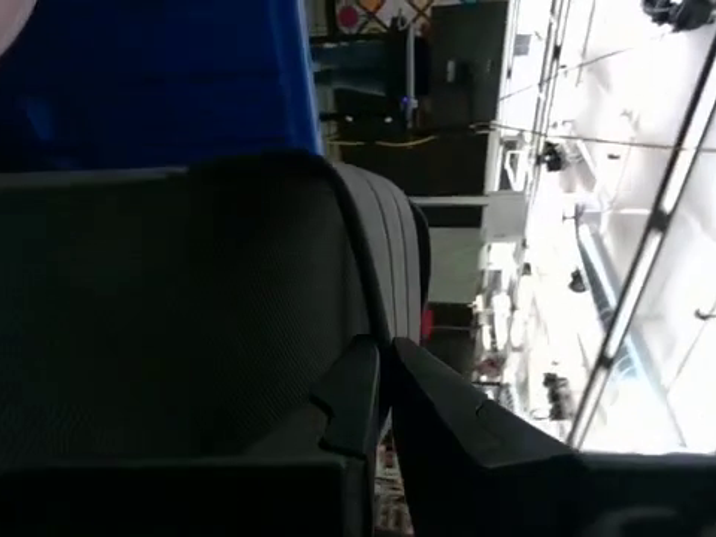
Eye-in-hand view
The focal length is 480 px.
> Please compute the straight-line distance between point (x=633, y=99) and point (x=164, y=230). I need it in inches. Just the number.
177.9
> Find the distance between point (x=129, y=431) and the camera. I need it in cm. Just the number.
12.2
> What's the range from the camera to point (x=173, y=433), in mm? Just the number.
124
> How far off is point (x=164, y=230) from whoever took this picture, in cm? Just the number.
13.7
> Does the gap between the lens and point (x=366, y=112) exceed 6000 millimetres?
No.
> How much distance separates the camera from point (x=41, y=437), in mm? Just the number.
117
